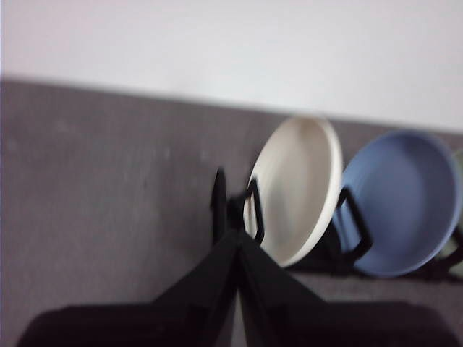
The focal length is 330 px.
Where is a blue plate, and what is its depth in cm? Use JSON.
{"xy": [402, 180], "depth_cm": 45.7}
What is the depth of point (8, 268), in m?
0.382
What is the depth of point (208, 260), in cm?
10.2
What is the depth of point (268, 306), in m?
0.075
